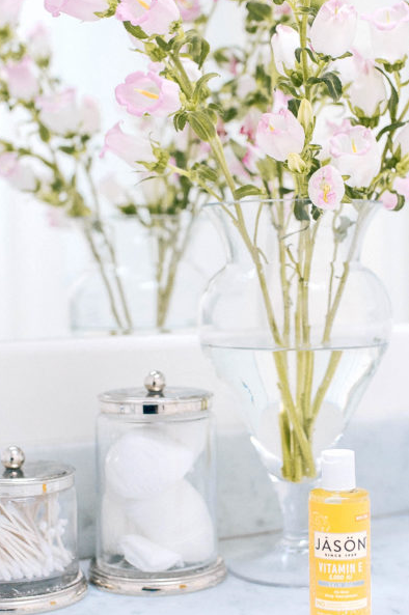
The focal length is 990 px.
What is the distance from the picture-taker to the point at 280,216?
0.75m

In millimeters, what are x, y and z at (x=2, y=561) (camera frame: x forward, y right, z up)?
(729, -147, -185)

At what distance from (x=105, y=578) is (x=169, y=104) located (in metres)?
0.37

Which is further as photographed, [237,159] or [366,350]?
[237,159]

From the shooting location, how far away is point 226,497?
3.00 feet

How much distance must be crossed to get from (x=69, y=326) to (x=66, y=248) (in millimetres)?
99

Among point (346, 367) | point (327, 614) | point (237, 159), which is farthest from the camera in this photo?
point (237, 159)

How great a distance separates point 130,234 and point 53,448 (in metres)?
0.29

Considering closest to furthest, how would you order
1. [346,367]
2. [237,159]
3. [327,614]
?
[327,614], [346,367], [237,159]

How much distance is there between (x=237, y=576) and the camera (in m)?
0.81

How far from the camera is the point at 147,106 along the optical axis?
69 cm

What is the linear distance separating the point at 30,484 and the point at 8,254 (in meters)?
0.34

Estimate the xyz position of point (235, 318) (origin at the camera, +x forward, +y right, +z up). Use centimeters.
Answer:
(78, 2, -1)

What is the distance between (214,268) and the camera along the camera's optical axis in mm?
1064

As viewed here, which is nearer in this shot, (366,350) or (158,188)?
(366,350)

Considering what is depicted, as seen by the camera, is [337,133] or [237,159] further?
[237,159]

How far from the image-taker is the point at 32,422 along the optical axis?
0.87 metres

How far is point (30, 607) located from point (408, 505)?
0.44 metres

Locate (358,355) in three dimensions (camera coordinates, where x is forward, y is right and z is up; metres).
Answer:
(0.77, 0.12, -0.04)

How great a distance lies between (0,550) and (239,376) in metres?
0.22

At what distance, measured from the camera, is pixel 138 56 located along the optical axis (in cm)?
105

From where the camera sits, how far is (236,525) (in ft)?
3.03

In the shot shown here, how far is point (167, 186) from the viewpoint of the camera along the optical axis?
3.42 feet
